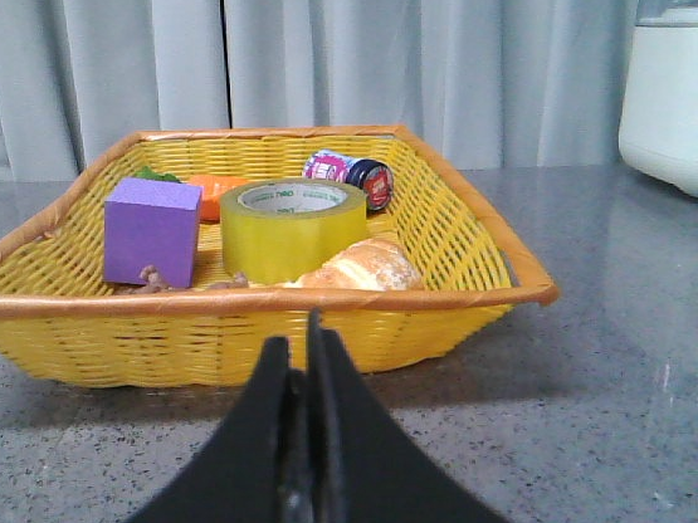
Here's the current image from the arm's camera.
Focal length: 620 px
Input: If the translucent yellow tape near x=296, y=230 rolls and bumps the purple block near x=154, y=233, does the purple block near x=154, y=233 get pushed right or left as the camera sees it?
A) left B) right
Output: A)
Input: To reach the purple block near x=154, y=233 starting at the translucent yellow tape near x=296, y=230, which would be the wrong way to move in the image, right or left?
A) left B) right
Output: B)
